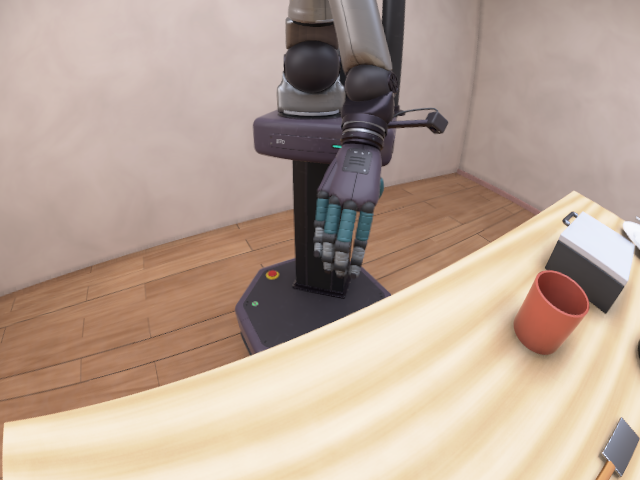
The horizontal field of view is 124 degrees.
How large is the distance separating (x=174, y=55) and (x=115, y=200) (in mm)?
845

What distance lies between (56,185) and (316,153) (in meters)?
1.538

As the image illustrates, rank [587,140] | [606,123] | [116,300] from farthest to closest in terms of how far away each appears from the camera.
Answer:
1. [587,140]
2. [606,123]
3. [116,300]

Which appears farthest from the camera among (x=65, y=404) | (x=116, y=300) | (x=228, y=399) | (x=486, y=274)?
(x=116, y=300)

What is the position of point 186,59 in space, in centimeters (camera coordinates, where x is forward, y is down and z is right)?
(120.2, -92.0, -68.1)

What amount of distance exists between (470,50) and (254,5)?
1.997 metres

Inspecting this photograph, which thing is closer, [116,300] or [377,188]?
[377,188]

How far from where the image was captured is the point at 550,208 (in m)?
0.508

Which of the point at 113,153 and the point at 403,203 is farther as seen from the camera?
the point at 403,203

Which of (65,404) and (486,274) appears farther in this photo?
(65,404)

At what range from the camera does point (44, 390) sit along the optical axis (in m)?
0.741

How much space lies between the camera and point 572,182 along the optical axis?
175.0 cm

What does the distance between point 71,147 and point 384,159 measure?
60.94 inches

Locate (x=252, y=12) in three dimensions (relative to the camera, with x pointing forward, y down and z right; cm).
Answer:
(122.1, -121.5, -36.1)

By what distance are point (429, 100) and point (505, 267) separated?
2.261 metres

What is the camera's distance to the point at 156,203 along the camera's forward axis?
1.513m

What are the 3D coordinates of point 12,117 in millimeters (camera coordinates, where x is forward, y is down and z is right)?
(805, -618, -1551)

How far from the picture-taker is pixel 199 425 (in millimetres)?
179

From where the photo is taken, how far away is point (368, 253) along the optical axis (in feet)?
5.325

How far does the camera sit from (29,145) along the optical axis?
36.78 inches

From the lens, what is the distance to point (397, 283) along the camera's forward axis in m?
1.419

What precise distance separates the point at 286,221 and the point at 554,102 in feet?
7.689

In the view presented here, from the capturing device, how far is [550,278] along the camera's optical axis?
0.244m
